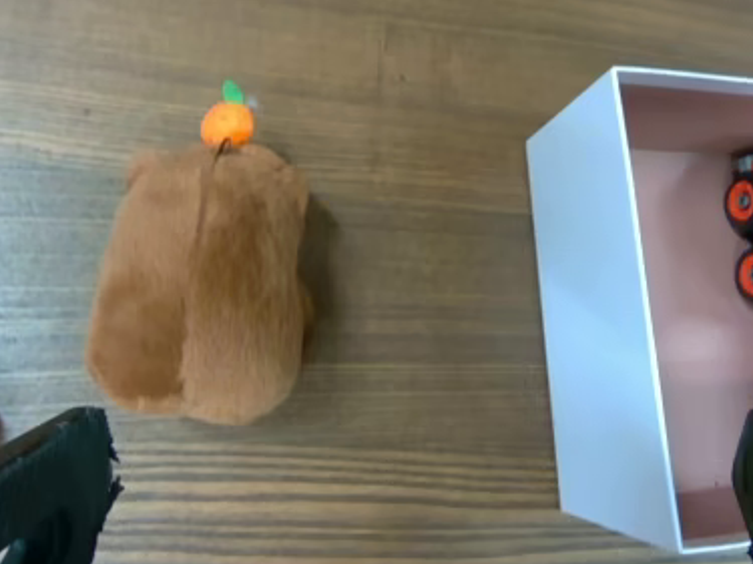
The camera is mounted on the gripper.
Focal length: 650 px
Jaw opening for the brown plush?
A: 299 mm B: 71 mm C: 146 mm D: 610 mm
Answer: B: 71 mm
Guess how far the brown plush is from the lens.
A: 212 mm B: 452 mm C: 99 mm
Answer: A: 212 mm
